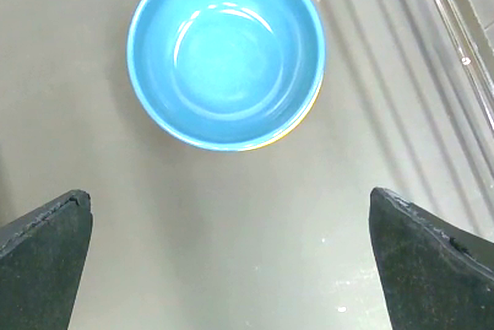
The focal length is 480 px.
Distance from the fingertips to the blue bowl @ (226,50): 0.191 metres.
